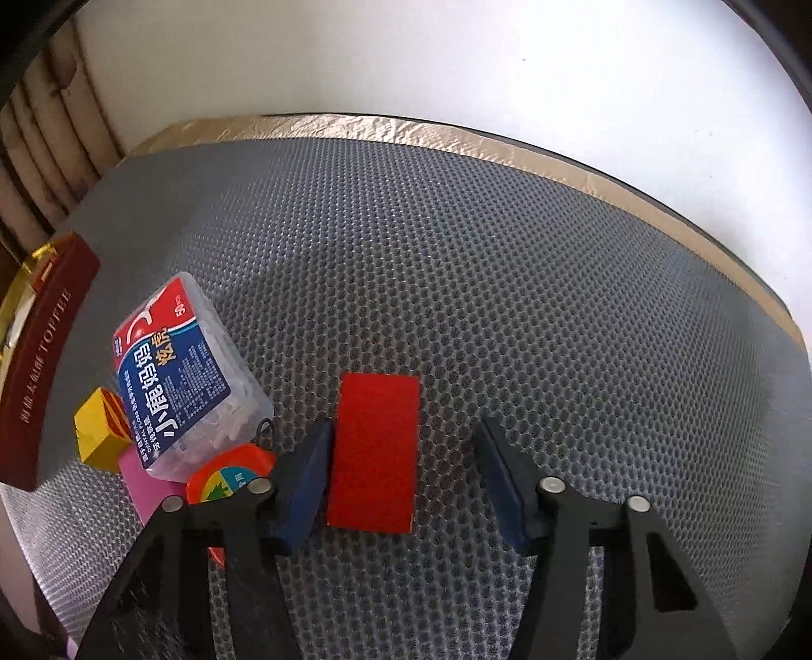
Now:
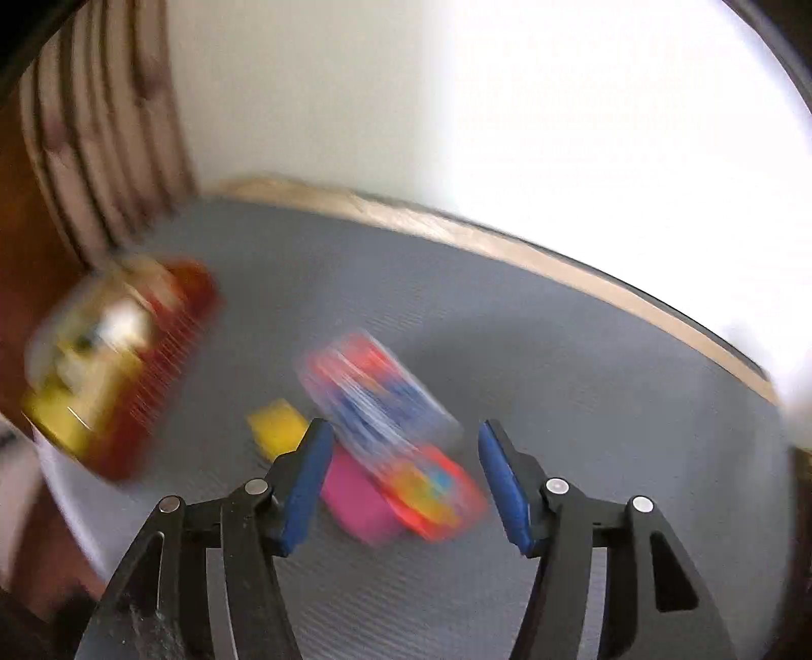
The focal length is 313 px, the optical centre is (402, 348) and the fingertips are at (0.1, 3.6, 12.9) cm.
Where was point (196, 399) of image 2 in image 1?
[68, 384]
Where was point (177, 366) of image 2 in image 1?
[59, 349]
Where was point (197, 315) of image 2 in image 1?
[75, 288]
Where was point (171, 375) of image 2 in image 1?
[53, 360]
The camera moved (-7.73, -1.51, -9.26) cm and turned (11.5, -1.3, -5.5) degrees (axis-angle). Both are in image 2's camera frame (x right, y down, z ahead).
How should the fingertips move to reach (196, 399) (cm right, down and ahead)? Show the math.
Match in image 1: (68, 384)
Lens distortion: too large to triangulate
Depth by eye ≈ 22.1 cm
Right of the camera ≈ -17.5 cm
Down from the camera ≈ 4.3 cm
Offset = (right, down, depth) - fingertips = (-17.5, 4.3, 22.1) - (0.1, 3.6, 12.9) = (-17.6, 0.7, 9.2) cm
Between the fingers? no
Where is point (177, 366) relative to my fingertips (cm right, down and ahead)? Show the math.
Match in image 1: (59, 349)
Lens distortion: too large to triangulate
Depth by eye ≈ 23.3 cm
Right of the camera ≈ -20.7 cm
Down from the camera ≈ 1.6 cm
Offset = (right, down, depth) - fingertips = (-20.7, 1.6, 23.3) - (0.1, 3.6, 12.9) = (-20.8, -2.0, 10.4) cm
Between the fingers? no
